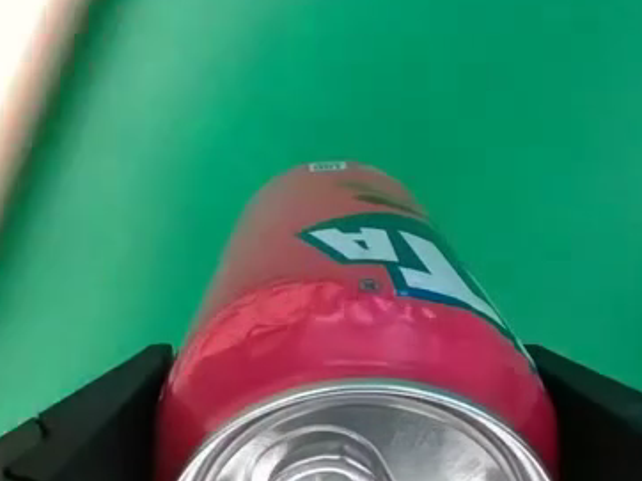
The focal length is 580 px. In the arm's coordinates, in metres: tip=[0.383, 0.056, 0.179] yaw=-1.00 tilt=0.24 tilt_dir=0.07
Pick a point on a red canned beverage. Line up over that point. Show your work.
Red canned beverage: pixel (352, 332)
Spot straight below the gripper: (346, 375)
Offset right in the image ≈ -0.006 m
Offset up in the image ≈ 0.017 m
Image right, in the arm's axes = (cos(yaw), sin(yaw)) = (cos(-1.00), sin(-1.00)) = (0.540, -0.841)
Image up, in the arm's axes = (-sin(yaw), cos(yaw)) = (0.841, 0.540)
Move = offset right · image right + offset up · image up = -0.006 · (0.540, -0.841) + 0.017 · (0.841, 0.540) = (0.011, 0.014) m
New position = tip + move = (0.383, 0.056) + (0.011, 0.014) = (0.394, 0.070) m
Length of the move = √(0.011² + 0.014²) = 0.018 m
Lined up before moving (within 0.02 m)? 0.018 < 0.02, so yes
